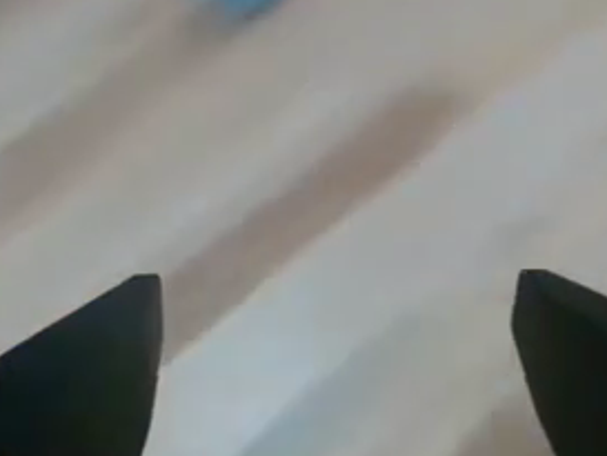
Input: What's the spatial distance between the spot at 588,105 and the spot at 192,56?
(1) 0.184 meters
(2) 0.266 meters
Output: 1
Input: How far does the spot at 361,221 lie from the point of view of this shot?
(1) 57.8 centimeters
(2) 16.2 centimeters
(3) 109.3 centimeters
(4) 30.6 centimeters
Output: 4
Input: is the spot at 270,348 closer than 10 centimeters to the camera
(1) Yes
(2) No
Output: 2
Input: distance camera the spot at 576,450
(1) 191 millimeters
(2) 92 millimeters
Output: 2
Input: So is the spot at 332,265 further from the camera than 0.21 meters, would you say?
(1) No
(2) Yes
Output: 2
